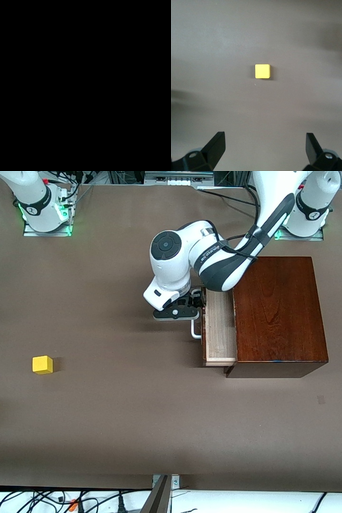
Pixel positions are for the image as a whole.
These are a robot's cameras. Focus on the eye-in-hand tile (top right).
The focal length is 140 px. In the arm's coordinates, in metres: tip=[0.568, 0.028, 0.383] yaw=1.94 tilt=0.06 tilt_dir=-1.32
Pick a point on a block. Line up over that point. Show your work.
Block: pixel (262, 71)
Going straight down, the gripper lands at: (277, 90)
Error right in the picture: about -0.051 m
Error up in the picture: about 0.076 m
Picture right, in the arm's axes = (cos(yaw), sin(yaw)) = (cos(1.94), sin(1.94)) = (-0.361, 0.933)
Picture up, in the arm's axes = (-sin(yaw), cos(yaw)) = (-0.933, -0.361)
Move = error right * picture right + error up * picture up = -0.051 * (-0.361, 0.933) + 0.076 * (-0.933, -0.361) = (-0.052, -0.075) m
New position = tip + move = (0.568, 0.028) + (-0.052, -0.075) = (0.516, -0.047) m
Length of the move = sqrt((-0.052)^2 + (-0.075)^2) = 0.091 m
Lined up before the move (within 0.02 m)? 0.091 >= 0.02, so no
